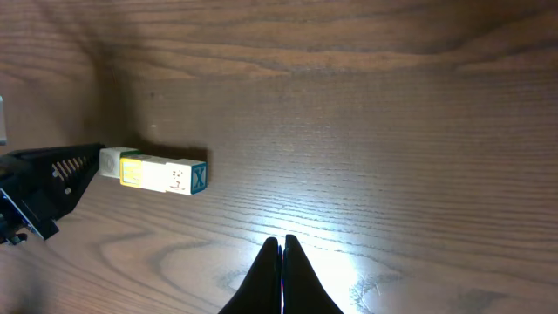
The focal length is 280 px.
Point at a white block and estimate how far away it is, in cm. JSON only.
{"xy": [187, 181], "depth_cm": 28.1}
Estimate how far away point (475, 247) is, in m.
0.233
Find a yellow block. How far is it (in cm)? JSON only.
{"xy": [131, 165], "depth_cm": 30.0}
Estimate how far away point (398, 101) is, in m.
0.240
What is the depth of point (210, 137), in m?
0.300
